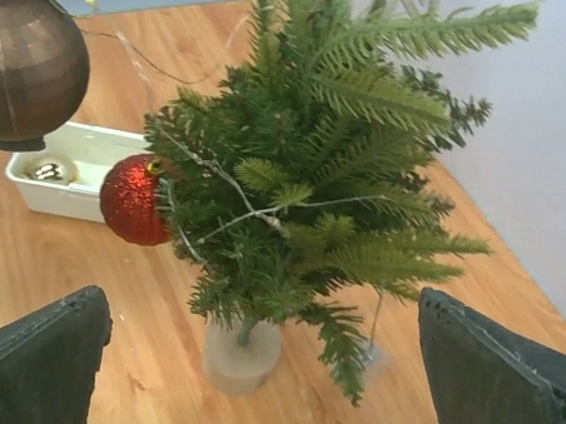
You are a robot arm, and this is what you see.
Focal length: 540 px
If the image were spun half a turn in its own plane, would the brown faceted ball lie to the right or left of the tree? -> right
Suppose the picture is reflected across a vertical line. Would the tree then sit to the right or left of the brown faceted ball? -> left
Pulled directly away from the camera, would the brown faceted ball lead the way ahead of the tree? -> no
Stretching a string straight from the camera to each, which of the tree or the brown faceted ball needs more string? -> the tree
